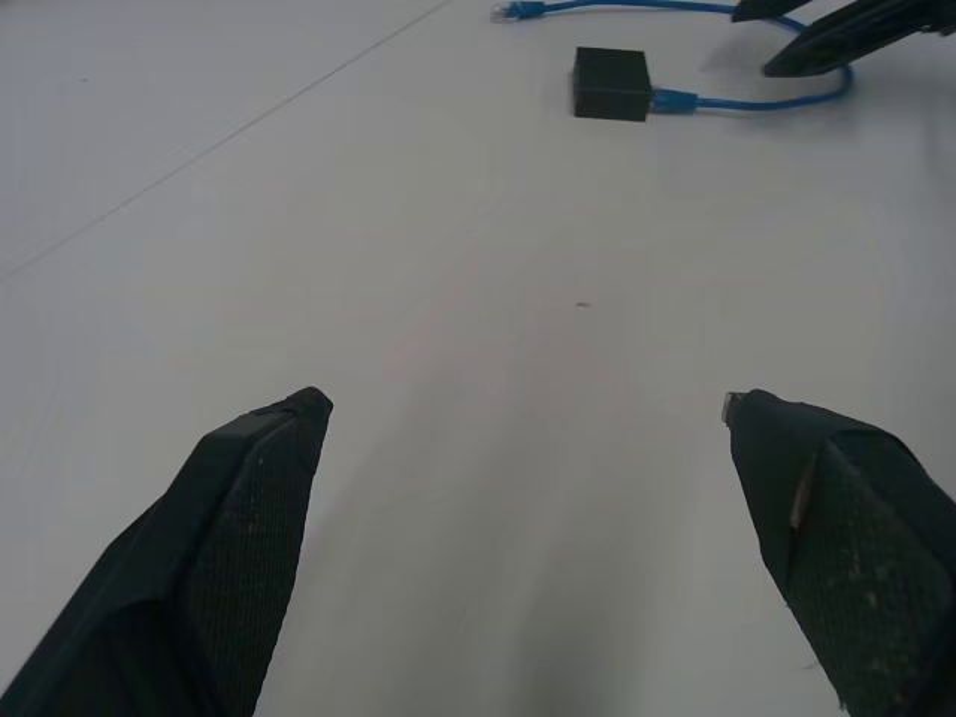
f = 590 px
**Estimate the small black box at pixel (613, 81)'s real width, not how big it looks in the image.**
4.4 centimetres

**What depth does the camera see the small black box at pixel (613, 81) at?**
32.7 centimetres

